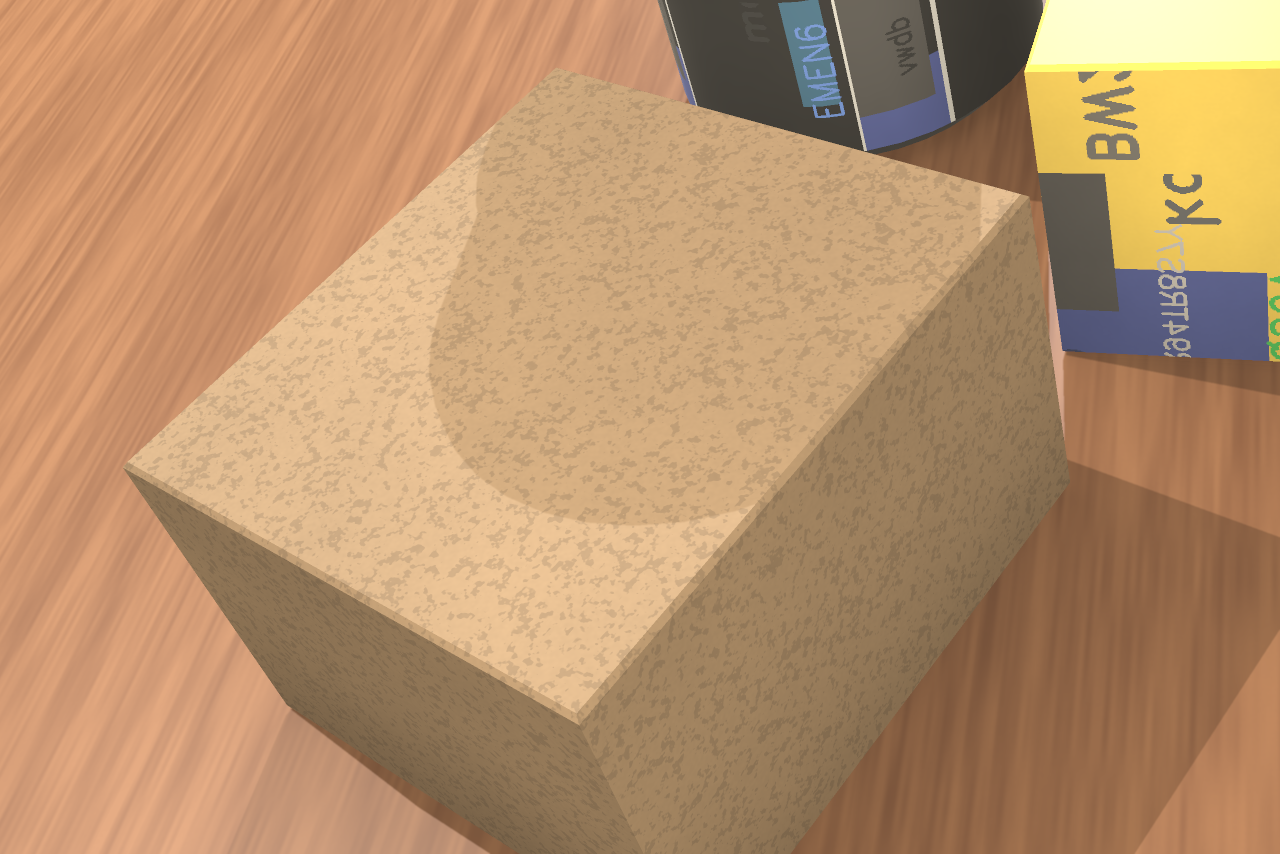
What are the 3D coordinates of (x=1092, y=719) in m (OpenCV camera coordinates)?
(0.066, 0.043, 0.264)

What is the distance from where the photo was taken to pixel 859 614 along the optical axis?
25.4 cm

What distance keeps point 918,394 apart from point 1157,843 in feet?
0.230

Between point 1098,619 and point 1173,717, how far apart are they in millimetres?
21

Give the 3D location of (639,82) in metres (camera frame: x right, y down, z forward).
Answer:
(0.000, -0.078, 0.407)

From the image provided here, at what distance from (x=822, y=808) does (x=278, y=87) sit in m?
0.259

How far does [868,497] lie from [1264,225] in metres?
0.086

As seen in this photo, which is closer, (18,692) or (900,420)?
(900,420)

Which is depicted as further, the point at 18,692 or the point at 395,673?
the point at 18,692

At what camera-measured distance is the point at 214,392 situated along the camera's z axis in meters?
0.269

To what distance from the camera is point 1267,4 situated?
0.880ft

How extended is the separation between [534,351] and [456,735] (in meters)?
0.055

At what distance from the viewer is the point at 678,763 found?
229mm

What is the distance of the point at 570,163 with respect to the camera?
0.935 ft

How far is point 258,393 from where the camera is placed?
0.266 metres

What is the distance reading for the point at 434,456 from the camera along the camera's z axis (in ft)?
0.809

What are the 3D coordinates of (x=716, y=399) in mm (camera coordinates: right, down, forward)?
(10, -4, 240)

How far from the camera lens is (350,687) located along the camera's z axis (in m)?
0.268

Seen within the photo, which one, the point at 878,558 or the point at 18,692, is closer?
the point at 878,558

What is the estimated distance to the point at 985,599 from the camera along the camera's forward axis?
0.931 ft

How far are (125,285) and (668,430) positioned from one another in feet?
0.684
